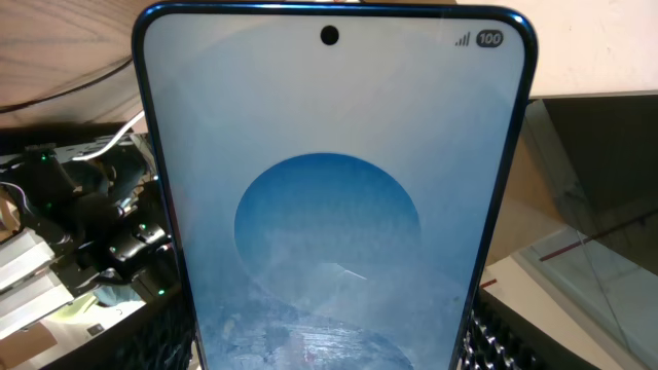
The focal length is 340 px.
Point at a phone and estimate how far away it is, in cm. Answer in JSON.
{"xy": [334, 111], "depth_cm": 6.7}
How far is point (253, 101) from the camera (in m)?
0.07
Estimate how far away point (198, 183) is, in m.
0.07
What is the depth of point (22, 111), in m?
0.38
